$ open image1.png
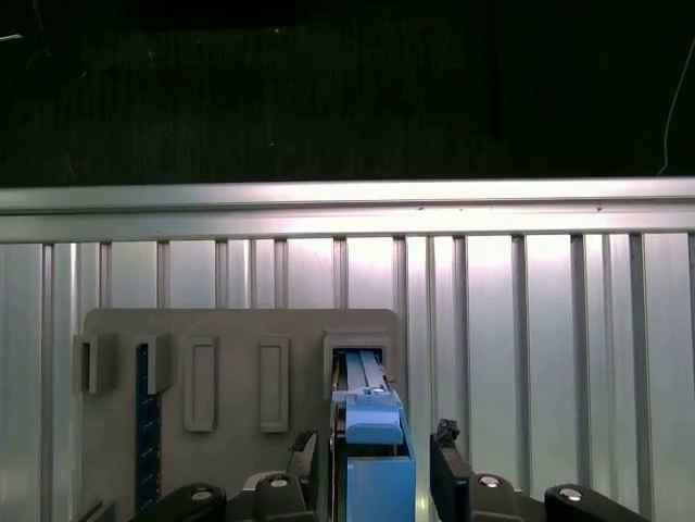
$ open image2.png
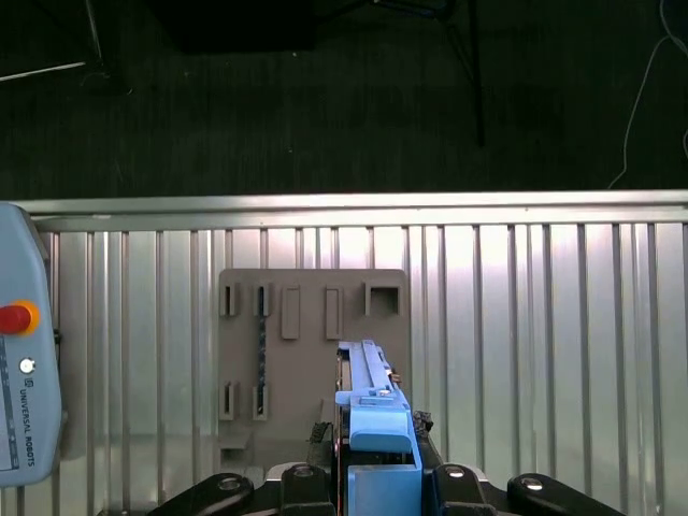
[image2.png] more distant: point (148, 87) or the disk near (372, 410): Point (148, 87)
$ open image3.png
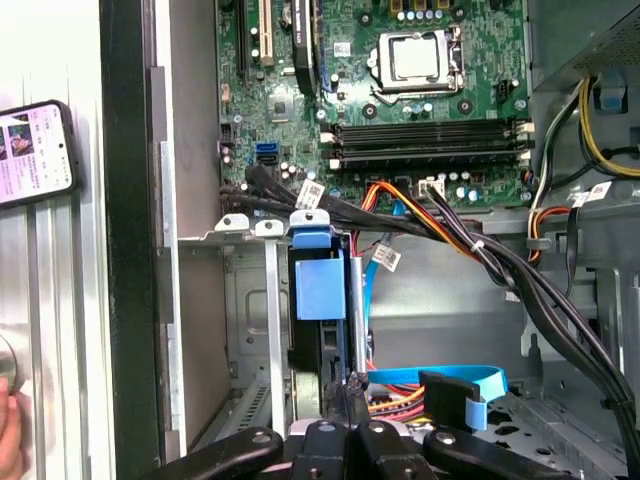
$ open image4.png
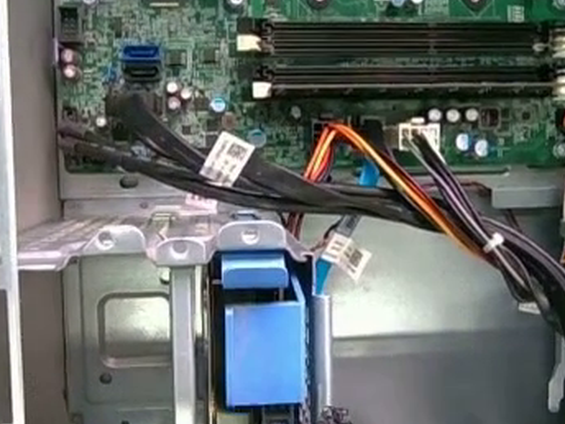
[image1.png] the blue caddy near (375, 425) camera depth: 129 millimetres
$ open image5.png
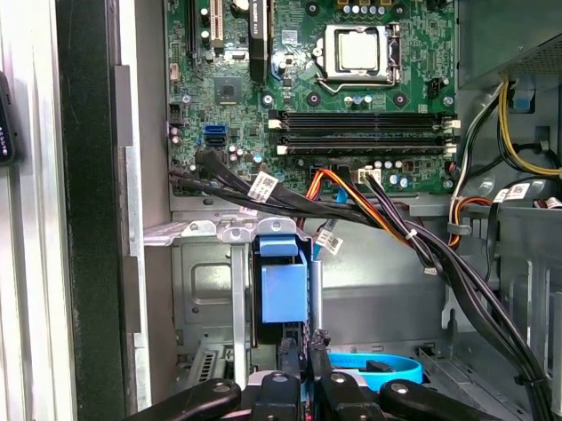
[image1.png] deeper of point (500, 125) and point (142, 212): Point (500, 125)
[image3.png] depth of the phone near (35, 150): 328 millimetres
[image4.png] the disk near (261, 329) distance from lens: 168 millimetres
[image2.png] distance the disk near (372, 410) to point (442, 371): 365 millimetres
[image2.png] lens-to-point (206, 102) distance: 1305 millimetres
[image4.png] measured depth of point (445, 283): 339 millimetres
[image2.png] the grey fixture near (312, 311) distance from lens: 465 millimetres
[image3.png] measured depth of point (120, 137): 160 millimetres
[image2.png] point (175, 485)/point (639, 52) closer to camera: Point (175, 485)
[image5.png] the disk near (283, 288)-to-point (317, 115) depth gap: 132 millimetres
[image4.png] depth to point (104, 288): 315 millimetres
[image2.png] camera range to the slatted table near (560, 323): 473 millimetres
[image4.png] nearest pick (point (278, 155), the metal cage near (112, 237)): The metal cage near (112, 237)
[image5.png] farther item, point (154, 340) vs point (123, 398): Point (154, 340)
